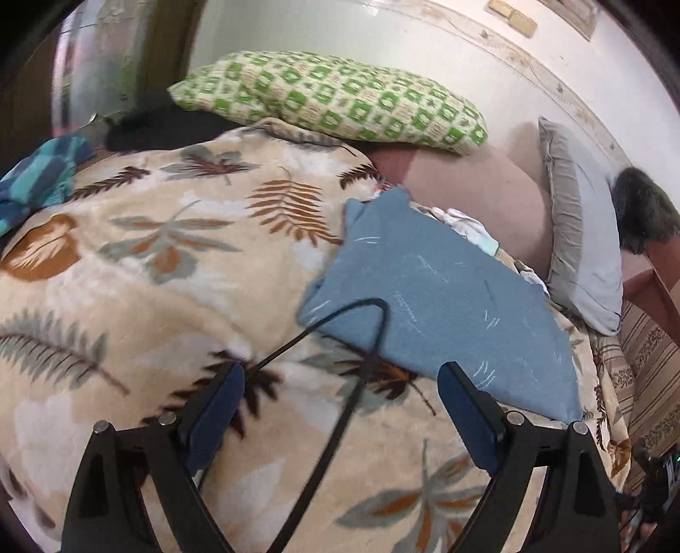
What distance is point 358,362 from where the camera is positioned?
0.787ft

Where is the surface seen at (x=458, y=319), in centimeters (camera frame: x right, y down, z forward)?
(14.9, 3.3, 30.2)

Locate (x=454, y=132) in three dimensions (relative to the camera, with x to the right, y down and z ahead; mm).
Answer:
(226, -314, 407)

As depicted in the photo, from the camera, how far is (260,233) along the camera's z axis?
296 mm

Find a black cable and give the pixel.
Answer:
[371,361]

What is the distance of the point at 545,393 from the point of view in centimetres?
28.6

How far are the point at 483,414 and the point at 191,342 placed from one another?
199 mm

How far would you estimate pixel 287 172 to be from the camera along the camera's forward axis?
1.320ft

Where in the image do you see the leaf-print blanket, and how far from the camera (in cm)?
(149, 272), 20.3 cm

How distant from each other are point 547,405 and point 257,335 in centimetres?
40.8

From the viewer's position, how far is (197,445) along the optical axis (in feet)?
0.205

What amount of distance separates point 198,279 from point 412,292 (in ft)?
0.767

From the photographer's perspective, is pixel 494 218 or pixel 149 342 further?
pixel 494 218

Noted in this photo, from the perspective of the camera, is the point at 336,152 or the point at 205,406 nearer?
the point at 205,406

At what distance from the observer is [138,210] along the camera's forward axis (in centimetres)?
24.8

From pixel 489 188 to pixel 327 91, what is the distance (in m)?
0.408

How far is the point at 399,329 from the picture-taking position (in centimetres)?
26.1

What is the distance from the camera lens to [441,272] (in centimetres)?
35.1

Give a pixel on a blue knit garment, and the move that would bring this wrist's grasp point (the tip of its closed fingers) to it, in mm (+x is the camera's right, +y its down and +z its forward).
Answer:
(442, 306), offset (128, -18, 174)

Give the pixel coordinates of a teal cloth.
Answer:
[38,175]

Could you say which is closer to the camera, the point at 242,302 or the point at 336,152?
the point at 242,302

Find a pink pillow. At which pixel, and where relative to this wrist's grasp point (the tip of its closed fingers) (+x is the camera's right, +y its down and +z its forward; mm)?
(476,192), offset (312, -263, 372)

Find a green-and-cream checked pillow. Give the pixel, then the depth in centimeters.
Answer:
(332,102), 38.8 centimeters
